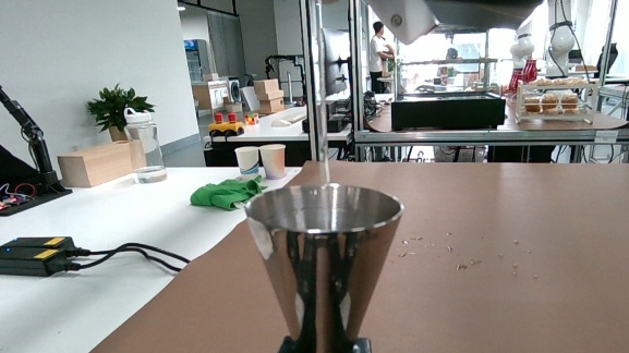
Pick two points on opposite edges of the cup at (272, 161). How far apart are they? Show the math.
Actual span ≈ 9.4 cm
Opposite edges: (272, 144), (272, 178)
Apparent span = 178 - 144 = 34 px
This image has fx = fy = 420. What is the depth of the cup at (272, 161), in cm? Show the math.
Distance from the camera = focal length · actual span / apparent span = 420 · 9.4 / 34 = 116.1 cm
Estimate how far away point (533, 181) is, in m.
1.035
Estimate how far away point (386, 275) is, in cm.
61.5
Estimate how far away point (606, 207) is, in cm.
83.6
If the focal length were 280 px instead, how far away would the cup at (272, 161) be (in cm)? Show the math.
Distance from the camera = focal length · actual span / apparent span = 280 · 9.4 / 34 = 77.4 cm
